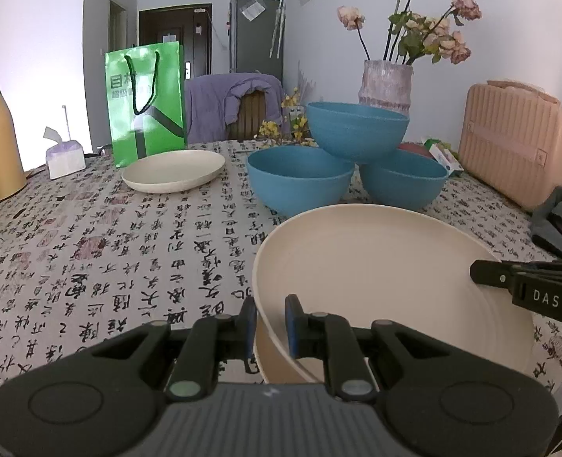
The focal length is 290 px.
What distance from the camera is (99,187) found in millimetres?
525

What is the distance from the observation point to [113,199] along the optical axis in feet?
1.55

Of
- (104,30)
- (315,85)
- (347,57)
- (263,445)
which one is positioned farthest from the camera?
(104,30)

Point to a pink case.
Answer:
(519, 146)

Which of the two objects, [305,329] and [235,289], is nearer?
[305,329]

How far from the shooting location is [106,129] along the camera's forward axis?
295.2cm

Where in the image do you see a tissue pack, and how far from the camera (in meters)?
(64, 159), 0.583 meters

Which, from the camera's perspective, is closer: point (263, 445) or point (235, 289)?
point (263, 445)

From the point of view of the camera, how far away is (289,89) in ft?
9.44

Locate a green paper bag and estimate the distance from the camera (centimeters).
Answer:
(146, 102), 58.3 centimeters

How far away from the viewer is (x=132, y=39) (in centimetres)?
362.3

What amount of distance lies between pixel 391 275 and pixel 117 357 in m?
0.22

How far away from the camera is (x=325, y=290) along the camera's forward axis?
0.21 meters

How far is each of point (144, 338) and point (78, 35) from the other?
3.27 metres

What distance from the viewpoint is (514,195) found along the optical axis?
0.51 m

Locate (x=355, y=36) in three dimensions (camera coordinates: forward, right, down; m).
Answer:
(1.457, 0.454, -1.155)

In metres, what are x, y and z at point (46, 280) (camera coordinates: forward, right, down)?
(0.276, -0.291, 0.064)

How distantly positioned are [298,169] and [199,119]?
0.96 metres

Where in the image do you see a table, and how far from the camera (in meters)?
(223,231), 0.391 meters

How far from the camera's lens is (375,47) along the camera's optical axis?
128.9cm

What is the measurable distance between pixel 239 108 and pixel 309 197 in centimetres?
107.5

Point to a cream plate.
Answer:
(385, 268)
